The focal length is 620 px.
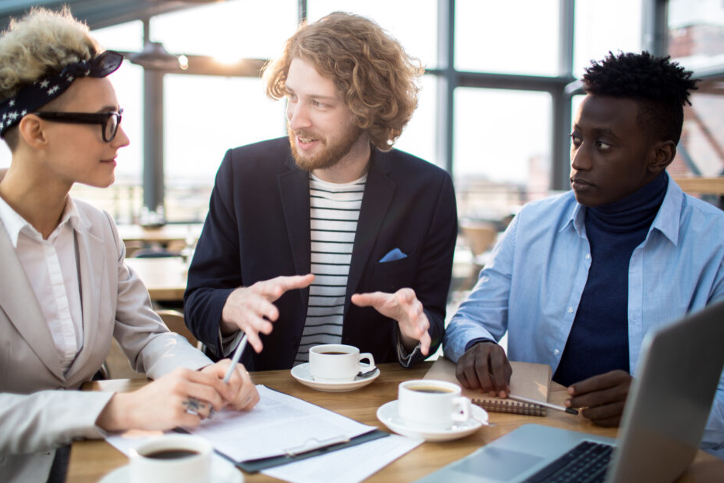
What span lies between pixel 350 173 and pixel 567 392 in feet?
3.04

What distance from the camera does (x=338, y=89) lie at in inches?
70.4

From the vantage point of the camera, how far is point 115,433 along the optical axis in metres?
1.06

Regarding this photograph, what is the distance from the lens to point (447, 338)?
164cm

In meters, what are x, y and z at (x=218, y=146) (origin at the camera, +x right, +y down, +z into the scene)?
(-1.53, -1.01, 6.51)

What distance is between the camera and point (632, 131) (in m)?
1.64

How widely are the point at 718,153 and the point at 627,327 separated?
5698 millimetres

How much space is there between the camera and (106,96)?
56.9 inches

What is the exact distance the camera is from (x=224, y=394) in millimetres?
1111

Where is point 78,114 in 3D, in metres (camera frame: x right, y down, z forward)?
(-0.64, -0.29, 1.39)

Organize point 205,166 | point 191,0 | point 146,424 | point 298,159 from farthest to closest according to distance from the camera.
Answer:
point 205,166 → point 191,0 → point 298,159 → point 146,424

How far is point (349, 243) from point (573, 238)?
656mm

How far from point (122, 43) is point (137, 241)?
7.46 ft

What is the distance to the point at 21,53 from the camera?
4.33 feet

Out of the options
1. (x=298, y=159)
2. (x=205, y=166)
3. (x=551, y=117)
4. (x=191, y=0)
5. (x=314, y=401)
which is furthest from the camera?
(x=551, y=117)

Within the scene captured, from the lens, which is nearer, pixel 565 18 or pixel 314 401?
pixel 314 401

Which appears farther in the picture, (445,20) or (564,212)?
(445,20)

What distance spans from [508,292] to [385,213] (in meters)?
0.46

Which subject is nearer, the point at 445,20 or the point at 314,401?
the point at 314,401

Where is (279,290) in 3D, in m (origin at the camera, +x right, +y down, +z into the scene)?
(-0.17, 0.10, 1.24)

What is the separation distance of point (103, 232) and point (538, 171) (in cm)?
708

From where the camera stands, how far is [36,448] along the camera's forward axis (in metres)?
1.02

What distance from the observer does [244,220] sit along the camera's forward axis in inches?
69.6
